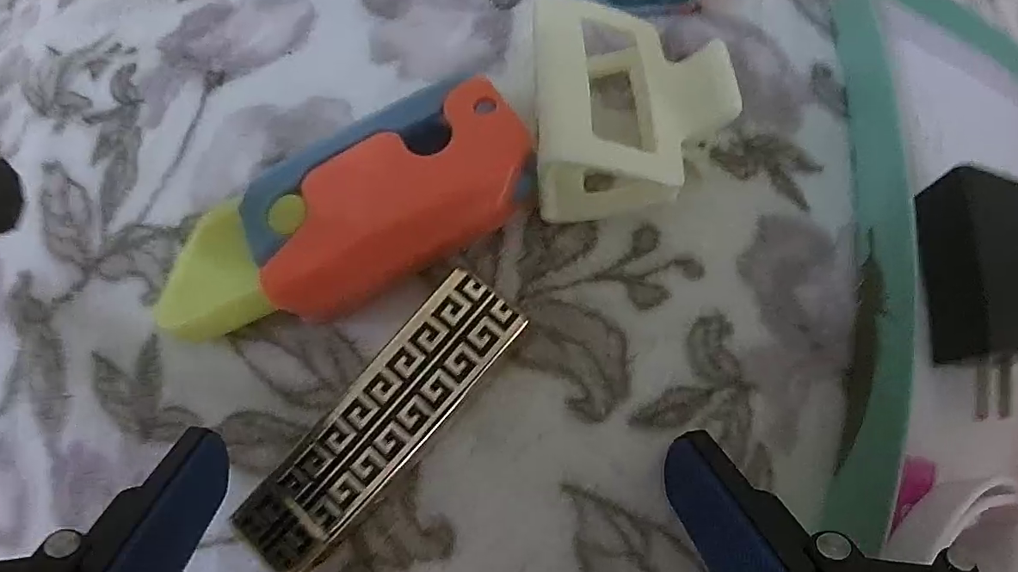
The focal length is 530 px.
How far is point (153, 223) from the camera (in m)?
0.15
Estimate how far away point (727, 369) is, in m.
0.11
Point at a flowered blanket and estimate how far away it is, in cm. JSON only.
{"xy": [107, 84], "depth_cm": 17.1}
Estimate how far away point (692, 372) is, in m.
0.11
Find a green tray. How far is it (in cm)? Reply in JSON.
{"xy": [873, 153], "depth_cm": 10.8}
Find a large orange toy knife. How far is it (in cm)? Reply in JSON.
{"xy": [382, 205], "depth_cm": 11.4}
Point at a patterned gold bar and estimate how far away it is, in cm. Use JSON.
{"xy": [382, 428], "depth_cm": 10.5}
